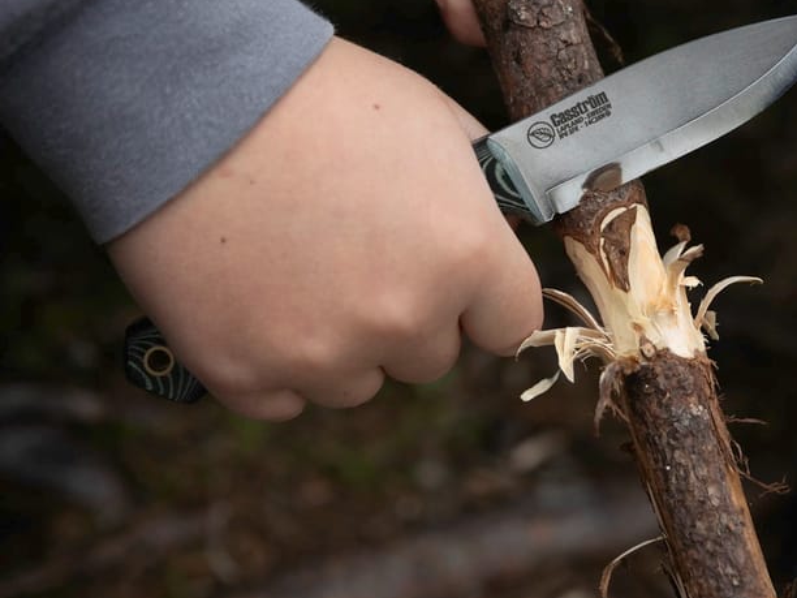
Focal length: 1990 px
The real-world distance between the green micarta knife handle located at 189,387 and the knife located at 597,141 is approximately 11.6 centimetres.
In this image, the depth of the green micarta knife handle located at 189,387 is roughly 48.6 centimetres.
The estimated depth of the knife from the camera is 48.1 centimetres.
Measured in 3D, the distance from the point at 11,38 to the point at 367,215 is 8.9 centimetres.
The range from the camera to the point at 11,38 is 43.9 centimetres.
